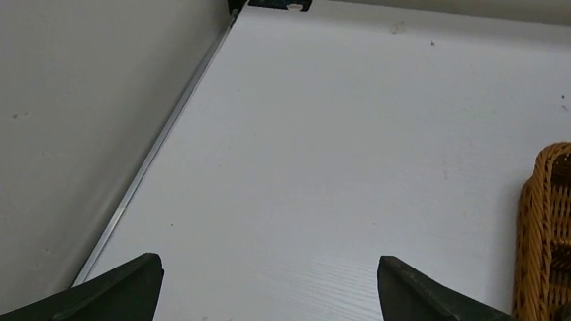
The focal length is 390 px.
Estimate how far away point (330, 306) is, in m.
0.413
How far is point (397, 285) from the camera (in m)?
0.122
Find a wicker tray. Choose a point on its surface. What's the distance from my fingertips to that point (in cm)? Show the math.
Where the fingertips would meet: at (267, 263), depth ≈ 14.9 cm
Wicker tray: at (560, 251), depth ≈ 36.9 cm
Ahead = object depth − fingertip depth = 36.9 − 14.9 = 22.0 cm
Right of the fingertips ≈ 27.4 cm
Down from the fingertips ≈ 1.3 cm
Distance = √(ahead² + right² + down²) = √(22.0² + 27.4² + 1.3²) = 35.2 cm
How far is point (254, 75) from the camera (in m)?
0.592
